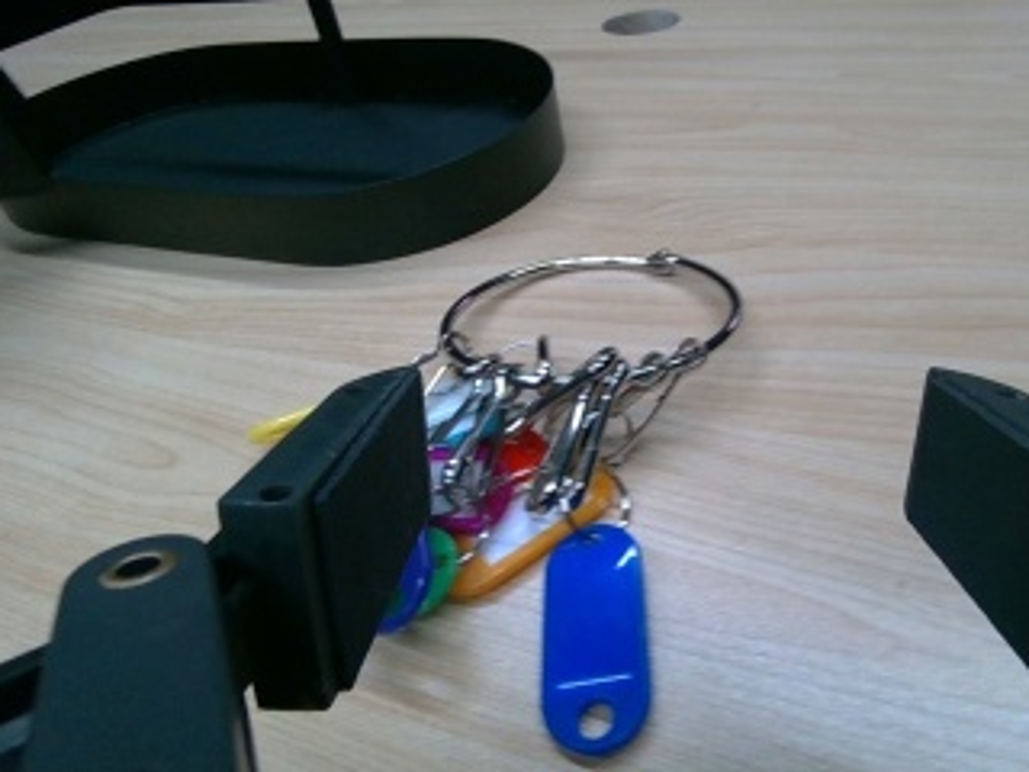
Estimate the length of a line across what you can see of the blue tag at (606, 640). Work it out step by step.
Physical size: about 2.0 cm
Edge pixels: (545, 640), (644, 640)
Size in pixels = 644 - 545 = 99 px
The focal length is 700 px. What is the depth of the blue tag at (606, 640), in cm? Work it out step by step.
Distance = focal length * physical size / size in pixels = 700 * 2.0 / 99 = 14.1 cm
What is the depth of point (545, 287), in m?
0.236
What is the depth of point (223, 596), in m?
0.064
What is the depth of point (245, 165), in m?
0.341
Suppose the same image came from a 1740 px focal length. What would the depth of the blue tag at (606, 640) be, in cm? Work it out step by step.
Distance = focal length * physical size / size in pixels = 1740 * 2.0 / 99 = 35.2 cm
